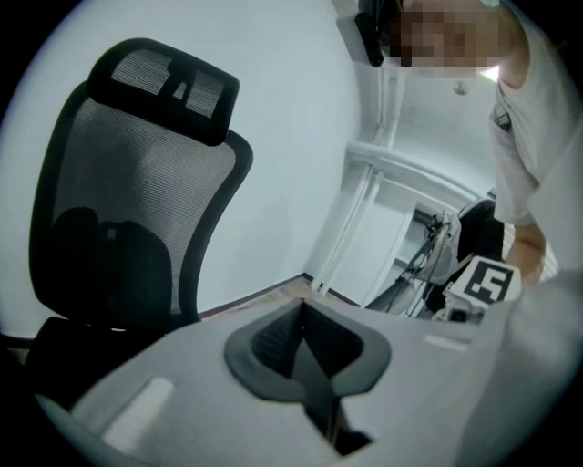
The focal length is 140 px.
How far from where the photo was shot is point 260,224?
105.0 cm

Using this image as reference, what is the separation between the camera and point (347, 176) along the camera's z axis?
2.149m

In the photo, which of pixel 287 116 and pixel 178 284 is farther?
pixel 287 116

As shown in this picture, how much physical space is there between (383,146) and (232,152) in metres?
2.270

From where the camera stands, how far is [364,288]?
1.984 m

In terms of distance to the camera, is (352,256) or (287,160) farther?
(352,256)

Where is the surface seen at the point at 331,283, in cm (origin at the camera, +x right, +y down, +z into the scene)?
(60.1, 83.8, 210.8)

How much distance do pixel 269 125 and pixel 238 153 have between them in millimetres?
596

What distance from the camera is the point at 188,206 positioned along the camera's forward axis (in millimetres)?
266

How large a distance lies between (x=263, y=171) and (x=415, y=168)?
1878mm

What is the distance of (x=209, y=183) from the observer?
292 mm

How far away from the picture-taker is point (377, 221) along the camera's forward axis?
198.0 centimetres

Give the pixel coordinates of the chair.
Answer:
[117, 227]

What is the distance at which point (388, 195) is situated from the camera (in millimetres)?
1922

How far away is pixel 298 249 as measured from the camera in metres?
1.766

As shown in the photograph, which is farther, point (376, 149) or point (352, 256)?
point (352, 256)

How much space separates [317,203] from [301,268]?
106.4 centimetres

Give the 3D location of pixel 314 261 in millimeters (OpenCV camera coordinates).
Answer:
(348, 501, 2274)
